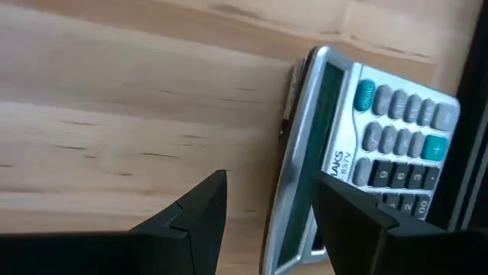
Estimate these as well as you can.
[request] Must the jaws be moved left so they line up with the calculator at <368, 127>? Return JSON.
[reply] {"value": false}
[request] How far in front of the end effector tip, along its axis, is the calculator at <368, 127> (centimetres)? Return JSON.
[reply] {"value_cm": 4}
